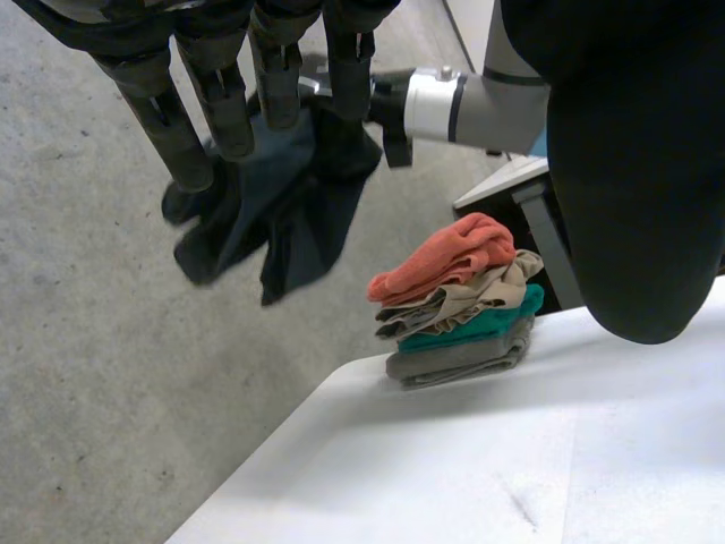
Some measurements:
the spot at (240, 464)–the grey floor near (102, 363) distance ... 28.2cm
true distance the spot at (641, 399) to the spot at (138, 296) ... 68.8cm
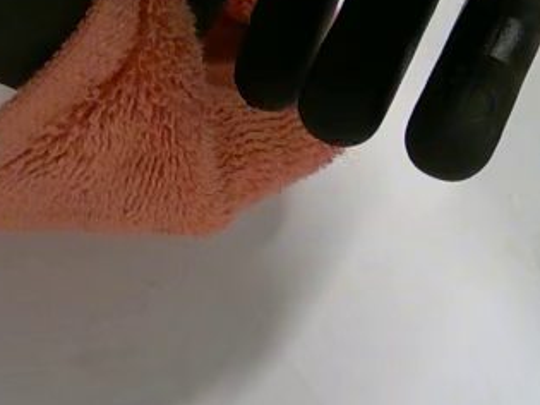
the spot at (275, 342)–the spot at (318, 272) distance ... 3.4cm
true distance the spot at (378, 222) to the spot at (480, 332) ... 5.6cm
